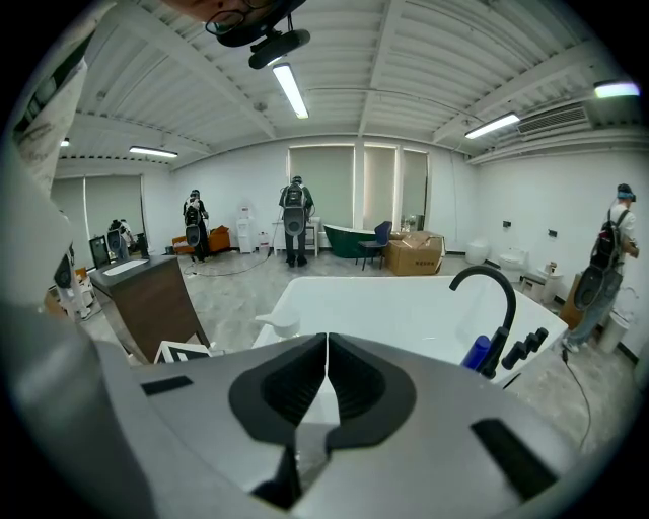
Is the tub at pixel (x=406, y=315) at less than 0.28 m from the camera?
No
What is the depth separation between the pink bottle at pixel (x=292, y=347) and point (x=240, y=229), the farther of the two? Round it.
Can't see any pink bottle
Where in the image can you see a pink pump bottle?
Pink pump bottle not visible
